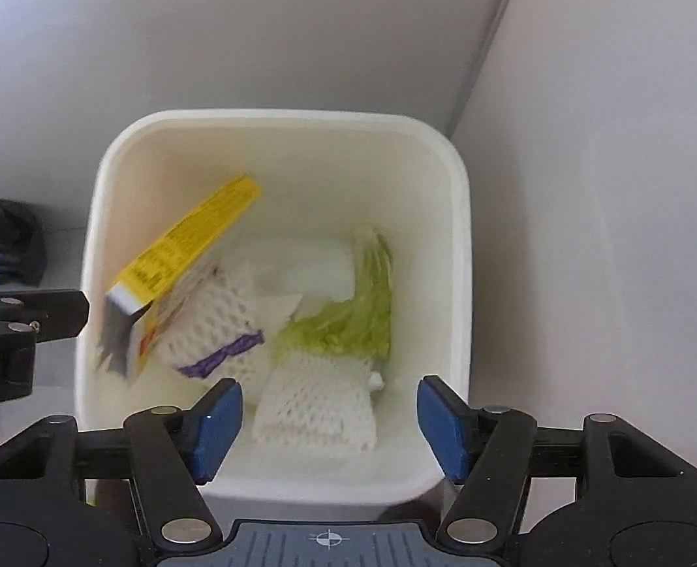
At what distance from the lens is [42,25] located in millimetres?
196

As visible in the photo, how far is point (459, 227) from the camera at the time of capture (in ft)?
0.798

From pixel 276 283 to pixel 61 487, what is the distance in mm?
387

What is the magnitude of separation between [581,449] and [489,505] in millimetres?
25

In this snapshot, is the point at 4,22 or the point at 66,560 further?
the point at 4,22

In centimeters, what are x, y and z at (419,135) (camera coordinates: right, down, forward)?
(3.8, -7.8, 24.7)

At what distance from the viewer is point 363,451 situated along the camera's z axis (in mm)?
324

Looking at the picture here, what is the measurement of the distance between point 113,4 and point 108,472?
8.93 inches

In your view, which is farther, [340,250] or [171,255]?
[340,250]

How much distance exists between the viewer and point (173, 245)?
0.843 feet

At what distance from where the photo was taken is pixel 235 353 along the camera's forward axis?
1.114ft

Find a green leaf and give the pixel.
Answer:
(362, 307)

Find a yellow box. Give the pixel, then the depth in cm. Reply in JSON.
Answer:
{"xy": [189, 239], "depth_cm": 26.6}

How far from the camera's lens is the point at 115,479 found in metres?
0.069

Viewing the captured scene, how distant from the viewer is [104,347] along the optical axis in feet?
0.807

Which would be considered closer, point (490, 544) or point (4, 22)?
point (490, 544)

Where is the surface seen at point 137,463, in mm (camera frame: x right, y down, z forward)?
(-34, 29, 69)

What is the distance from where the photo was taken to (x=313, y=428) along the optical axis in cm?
32.6
